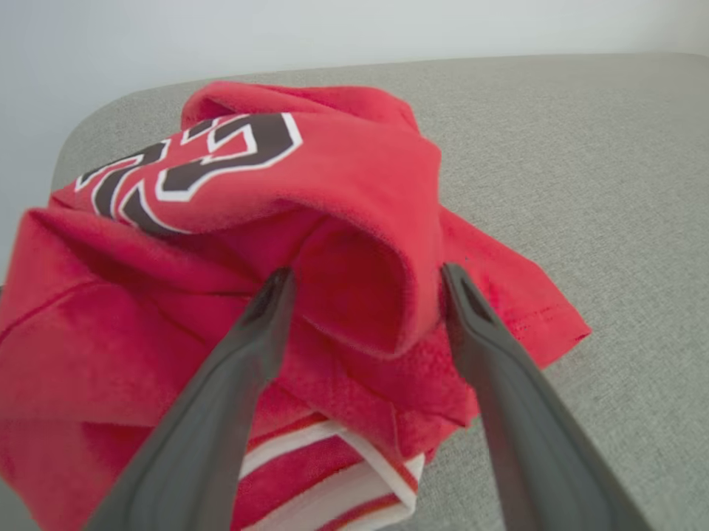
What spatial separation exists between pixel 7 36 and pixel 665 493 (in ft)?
1.738

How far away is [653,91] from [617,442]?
0.410 metres

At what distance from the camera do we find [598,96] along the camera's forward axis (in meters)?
0.359

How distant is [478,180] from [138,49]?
0.328 meters

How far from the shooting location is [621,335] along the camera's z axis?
0.643 ft

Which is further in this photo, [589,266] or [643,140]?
[643,140]

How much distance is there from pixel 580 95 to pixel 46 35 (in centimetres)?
48.9

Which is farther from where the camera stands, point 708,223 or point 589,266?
point 708,223

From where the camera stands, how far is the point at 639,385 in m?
0.180

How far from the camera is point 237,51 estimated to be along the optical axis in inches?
13.93

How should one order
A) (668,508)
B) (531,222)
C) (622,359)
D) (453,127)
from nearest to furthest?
(668,508) < (622,359) < (531,222) < (453,127)

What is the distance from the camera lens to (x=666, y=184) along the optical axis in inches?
11.34

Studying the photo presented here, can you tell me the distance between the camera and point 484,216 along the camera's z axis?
0.233 m

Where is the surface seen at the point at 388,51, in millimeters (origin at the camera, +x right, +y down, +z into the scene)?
(38, -241, 404)

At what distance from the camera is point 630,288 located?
0.710 ft

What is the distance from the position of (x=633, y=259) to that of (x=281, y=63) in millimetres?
361

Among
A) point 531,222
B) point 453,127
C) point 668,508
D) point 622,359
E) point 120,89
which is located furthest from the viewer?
point 120,89

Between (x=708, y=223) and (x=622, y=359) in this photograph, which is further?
(x=708, y=223)

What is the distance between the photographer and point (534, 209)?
0.799 ft

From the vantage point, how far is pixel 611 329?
0.197 meters

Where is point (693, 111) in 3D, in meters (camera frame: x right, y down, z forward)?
(0.359, -0.163, 0.375)

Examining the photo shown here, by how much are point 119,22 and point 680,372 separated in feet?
1.559

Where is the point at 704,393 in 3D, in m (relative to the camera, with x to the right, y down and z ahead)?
(0.180, 0.066, 0.183)
